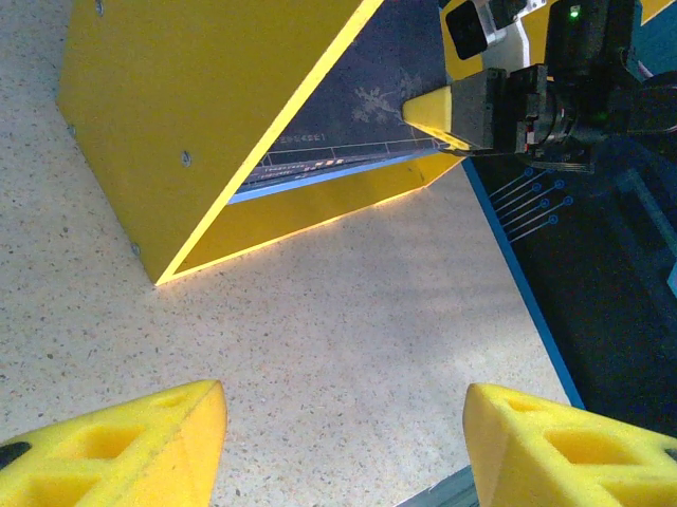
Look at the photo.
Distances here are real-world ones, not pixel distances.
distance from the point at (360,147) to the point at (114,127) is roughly 19.3cm
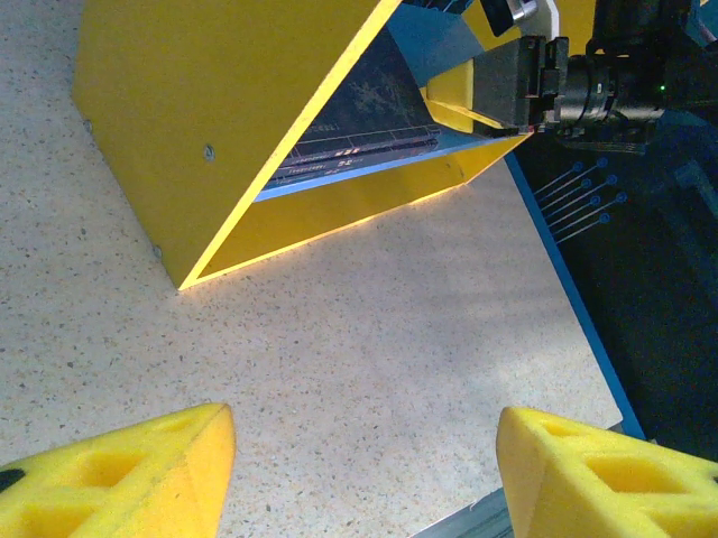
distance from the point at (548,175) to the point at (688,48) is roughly 55.5cm
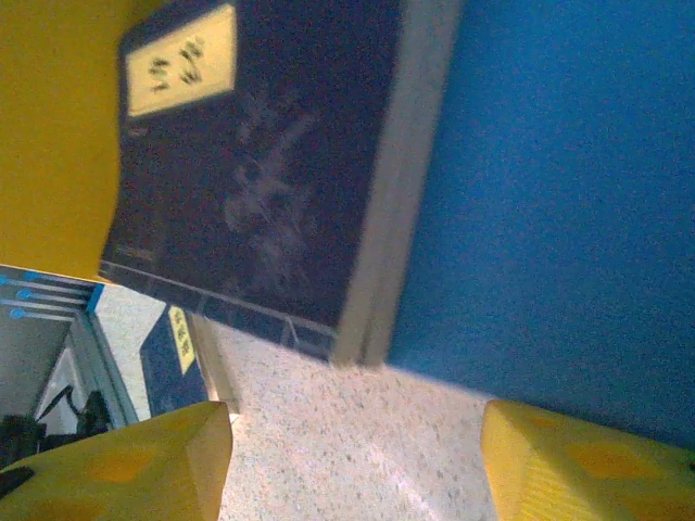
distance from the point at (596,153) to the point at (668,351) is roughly 4.0cm
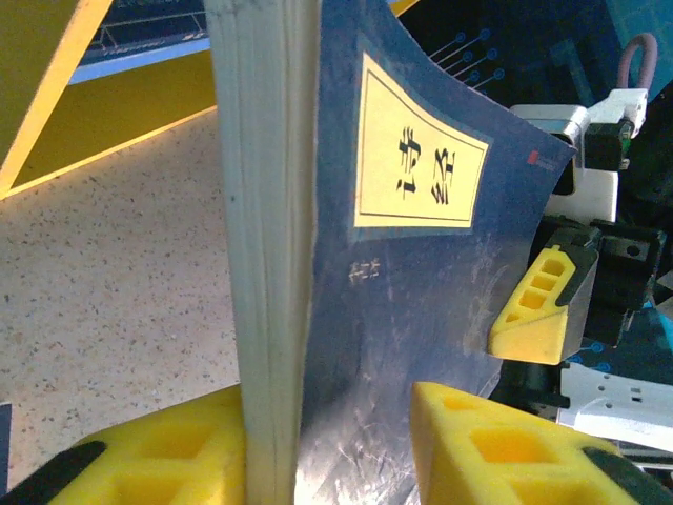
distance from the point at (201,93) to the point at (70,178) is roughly 14.2cm
